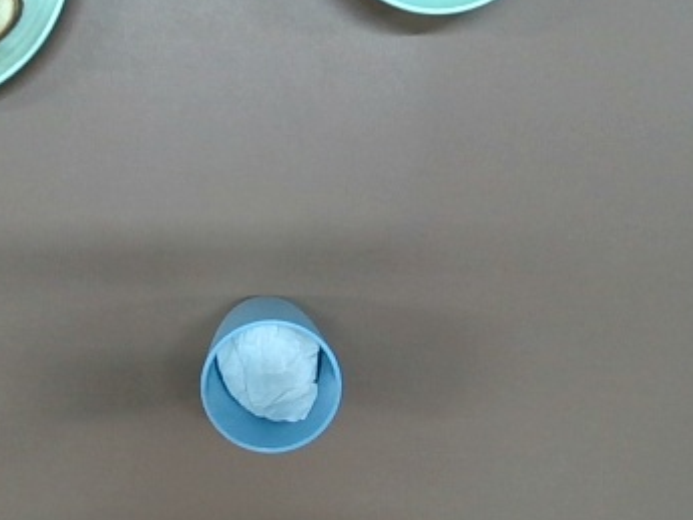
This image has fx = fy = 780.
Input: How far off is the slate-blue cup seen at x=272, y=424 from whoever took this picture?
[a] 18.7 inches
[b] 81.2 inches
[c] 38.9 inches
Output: [a] 18.7 inches
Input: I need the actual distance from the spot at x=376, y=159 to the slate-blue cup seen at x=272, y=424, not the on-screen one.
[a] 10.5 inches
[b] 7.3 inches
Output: [b] 7.3 inches
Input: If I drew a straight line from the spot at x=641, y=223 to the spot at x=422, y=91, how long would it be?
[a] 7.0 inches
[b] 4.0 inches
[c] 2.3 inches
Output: [a] 7.0 inches
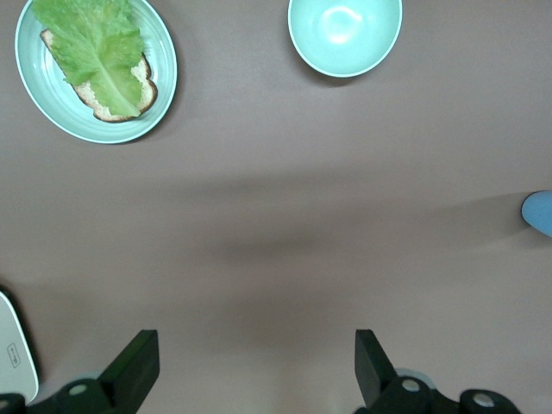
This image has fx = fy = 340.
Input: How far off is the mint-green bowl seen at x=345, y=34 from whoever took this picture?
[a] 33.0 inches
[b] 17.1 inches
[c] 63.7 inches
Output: [b] 17.1 inches
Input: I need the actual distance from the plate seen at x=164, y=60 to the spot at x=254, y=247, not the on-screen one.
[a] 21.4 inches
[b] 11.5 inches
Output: [b] 11.5 inches
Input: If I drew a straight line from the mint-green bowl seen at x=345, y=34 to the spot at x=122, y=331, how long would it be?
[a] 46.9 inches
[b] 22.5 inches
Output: [b] 22.5 inches
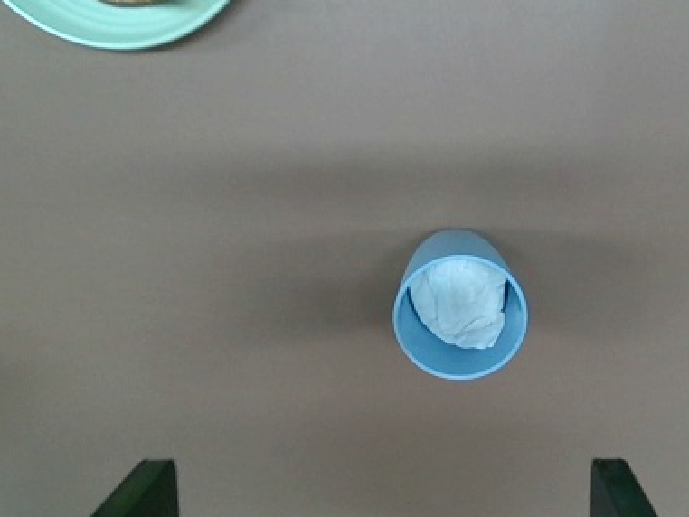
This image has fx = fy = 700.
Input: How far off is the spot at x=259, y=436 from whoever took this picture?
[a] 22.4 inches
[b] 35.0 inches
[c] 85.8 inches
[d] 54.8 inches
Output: [a] 22.4 inches
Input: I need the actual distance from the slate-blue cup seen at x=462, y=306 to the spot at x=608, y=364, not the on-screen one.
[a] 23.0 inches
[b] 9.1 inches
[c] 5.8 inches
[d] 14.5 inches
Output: [c] 5.8 inches
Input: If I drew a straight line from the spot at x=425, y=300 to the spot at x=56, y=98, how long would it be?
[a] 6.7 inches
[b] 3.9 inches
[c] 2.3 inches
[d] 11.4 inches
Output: [d] 11.4 inches
